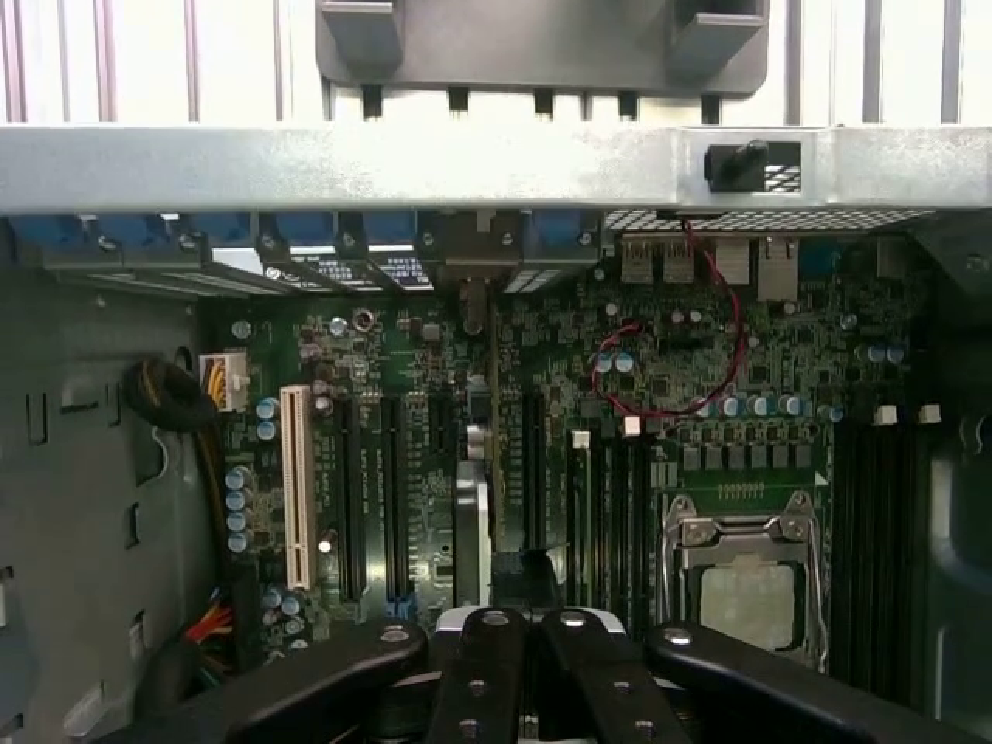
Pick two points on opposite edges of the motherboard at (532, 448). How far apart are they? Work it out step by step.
True size ≈ 27.3 cm
Opposite edges: (224, 443), (832, 454)
Apparent size = √((832 - 224)² + (454 - 443)²) = 608 px
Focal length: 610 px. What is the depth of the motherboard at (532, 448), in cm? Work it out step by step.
Depth = focal length × true size / apparent size = 610 × 27.3 / 608 = 27.4 cm
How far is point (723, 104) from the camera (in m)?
0.289
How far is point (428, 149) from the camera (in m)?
0.115
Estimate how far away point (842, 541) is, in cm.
27.9
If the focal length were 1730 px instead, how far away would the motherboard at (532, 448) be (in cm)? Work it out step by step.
Depth = focal length × true size / apparent size = 1730 × 27.3 / 608 = 77.7 cm
